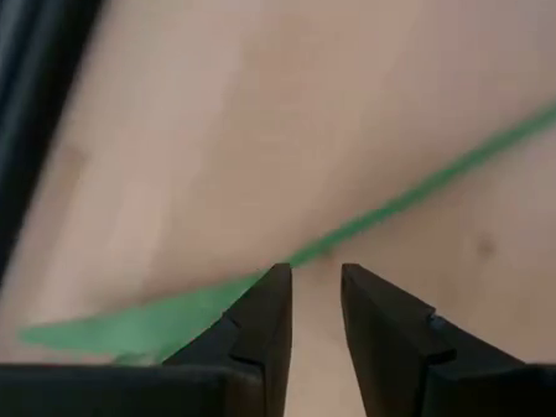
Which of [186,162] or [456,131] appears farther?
[186,162]

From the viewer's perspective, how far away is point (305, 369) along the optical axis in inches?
5.63

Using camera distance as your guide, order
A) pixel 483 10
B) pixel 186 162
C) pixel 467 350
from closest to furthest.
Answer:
pixel 467 350
pixel 483 10
pixel 186 162

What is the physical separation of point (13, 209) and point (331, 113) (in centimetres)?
14.0

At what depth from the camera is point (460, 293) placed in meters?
0.127

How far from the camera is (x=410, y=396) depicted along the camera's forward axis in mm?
66

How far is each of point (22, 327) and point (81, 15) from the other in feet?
0.448

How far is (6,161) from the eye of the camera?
16.2cm

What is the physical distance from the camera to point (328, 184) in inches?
5.42

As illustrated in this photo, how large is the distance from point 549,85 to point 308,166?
2.99 inches

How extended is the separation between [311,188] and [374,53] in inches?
1.91

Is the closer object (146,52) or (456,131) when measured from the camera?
(456,131)

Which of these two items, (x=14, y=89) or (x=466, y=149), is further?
(x=14, y=89)

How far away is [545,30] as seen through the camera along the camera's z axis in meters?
0.117

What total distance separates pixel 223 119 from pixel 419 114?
0.068m

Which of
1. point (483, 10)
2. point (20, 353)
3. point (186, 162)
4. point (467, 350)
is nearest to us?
point (467, 350)

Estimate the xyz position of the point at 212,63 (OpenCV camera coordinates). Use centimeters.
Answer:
(-2.4, -5.3, 14.8)

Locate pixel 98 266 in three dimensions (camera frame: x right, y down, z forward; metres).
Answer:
(-0.075, 0.024, 0.167)

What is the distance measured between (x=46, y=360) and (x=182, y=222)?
9.5cm

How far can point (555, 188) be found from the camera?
0.118 meters

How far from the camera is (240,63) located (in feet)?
0.474

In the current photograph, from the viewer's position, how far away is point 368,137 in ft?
0.436

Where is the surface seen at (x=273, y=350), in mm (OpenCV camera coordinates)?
(-1, 24, 66)
